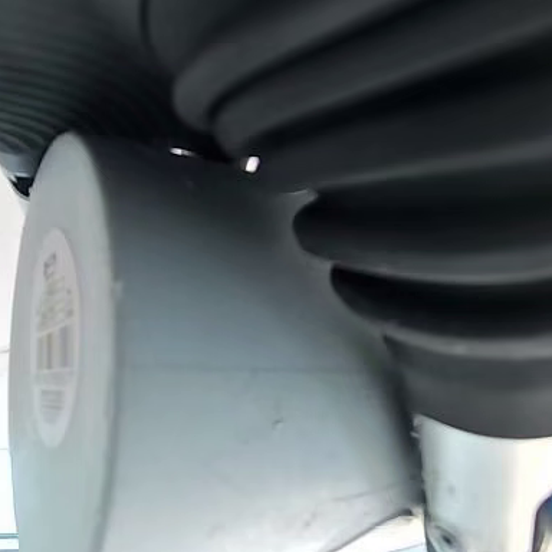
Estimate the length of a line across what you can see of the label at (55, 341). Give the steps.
Physical size ~ 4.0 cm
Endpoints: (51, 446), (60, 230)
Apparent size = sqrt((60 - 51)**2 + (446 - 230)**2) = 216 px
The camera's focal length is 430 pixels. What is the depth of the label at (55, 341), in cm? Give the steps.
Distance = focal length * physical size / apparent size = 430 * 4.0 / 216 = 8.0 cm
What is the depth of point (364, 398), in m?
0.076
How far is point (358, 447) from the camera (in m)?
0.075
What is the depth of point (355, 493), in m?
0.075
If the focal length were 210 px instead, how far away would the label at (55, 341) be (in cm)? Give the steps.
Distance = focal length * physical size / apparent size = 210 * 4.0 / 216 = 3.9 cm
